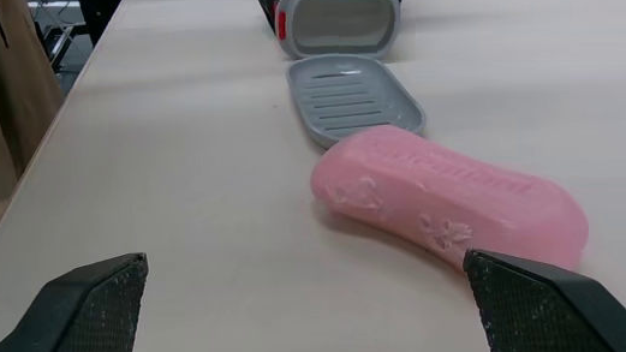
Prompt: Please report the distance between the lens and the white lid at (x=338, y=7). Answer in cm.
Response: It's 27.9 centimetres away.

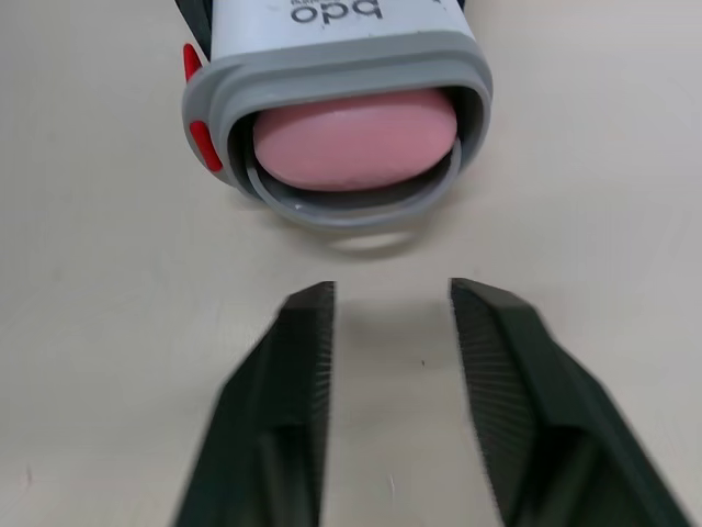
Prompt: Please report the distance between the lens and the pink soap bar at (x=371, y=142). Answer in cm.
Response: It's 9.3 centimetres away.

